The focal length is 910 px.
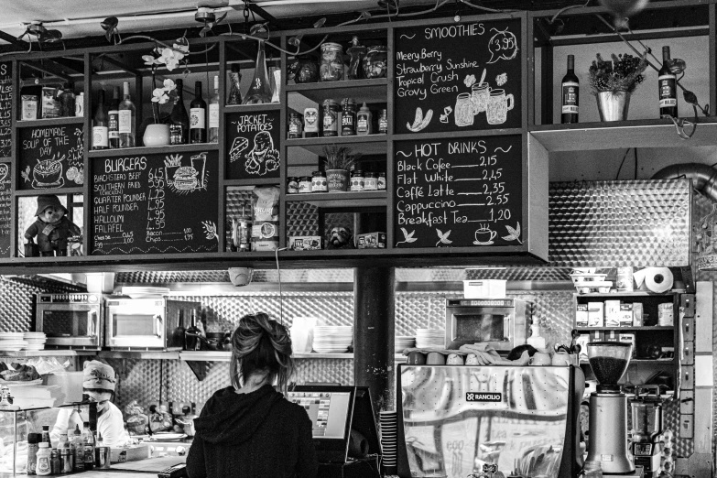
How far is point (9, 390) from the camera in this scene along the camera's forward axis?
5539 millimetres

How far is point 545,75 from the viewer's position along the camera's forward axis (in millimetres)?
5062

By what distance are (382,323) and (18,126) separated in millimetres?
2515

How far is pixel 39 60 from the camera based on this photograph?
544 centimetres

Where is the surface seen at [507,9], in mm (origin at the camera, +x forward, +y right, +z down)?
(4711, 774, -1189)

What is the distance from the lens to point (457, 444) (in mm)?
4180

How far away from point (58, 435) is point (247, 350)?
2.28 meters

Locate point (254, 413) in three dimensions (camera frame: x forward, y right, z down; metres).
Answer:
(3.43, -0.39, 0.66)

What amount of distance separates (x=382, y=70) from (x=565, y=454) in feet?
6.98

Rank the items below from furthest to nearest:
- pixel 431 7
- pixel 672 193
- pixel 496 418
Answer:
pixel 672 193, pixel 431 7, pixel 496 418

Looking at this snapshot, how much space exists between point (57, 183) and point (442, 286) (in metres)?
3.71

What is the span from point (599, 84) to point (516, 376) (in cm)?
149

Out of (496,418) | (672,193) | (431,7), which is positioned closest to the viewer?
(496,418)

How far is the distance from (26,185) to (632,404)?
4558 mm

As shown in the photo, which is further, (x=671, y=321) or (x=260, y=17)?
(x=671, y=321)

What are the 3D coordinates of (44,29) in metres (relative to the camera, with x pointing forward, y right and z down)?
(5.26, -1.82, -1.21)

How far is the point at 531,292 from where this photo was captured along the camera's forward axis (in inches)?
311

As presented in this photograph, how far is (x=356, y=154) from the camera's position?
515 cm

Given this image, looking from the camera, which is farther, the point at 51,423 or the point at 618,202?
the point at 618,202

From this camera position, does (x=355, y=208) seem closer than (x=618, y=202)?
Yes

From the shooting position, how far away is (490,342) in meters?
7.56

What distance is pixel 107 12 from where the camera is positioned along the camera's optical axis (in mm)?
5184

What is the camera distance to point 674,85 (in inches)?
171
